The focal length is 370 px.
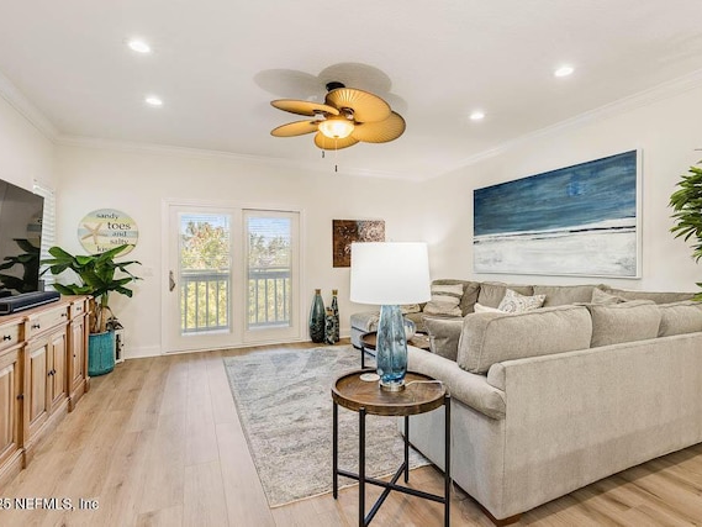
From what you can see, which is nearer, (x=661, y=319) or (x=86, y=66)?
(x=661, y=319)

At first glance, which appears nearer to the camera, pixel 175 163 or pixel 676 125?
pixel 676 125

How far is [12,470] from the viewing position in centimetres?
215

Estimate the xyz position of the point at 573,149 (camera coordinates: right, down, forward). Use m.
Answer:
(2.31, -1.18, 3.83)

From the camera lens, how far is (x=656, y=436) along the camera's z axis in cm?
210

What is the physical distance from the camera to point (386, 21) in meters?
2.24

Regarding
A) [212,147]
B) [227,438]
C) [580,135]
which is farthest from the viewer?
[212,147]

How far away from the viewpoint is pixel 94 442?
8.39 feet

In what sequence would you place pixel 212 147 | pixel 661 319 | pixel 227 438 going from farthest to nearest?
pixel 212 147 > pixel 227 438 > pixel 661 319

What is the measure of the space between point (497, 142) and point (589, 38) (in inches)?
83.5

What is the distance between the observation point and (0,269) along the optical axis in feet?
8.39

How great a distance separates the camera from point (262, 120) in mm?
3830

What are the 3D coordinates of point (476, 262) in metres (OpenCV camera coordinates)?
(1.72, -0.02, 5.05)

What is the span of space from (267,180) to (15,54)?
2.90m

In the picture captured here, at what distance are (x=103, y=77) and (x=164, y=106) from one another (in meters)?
0.58

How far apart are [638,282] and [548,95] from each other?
6.02ft

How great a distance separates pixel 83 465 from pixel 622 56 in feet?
14.6

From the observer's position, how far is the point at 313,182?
5.60 metres

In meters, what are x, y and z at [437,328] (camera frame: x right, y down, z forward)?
(0.49, 0.37, 2.11)

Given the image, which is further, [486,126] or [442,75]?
[486,126]

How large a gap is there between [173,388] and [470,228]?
409 cm

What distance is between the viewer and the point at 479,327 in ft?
5.73

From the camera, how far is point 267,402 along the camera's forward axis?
3204 mm
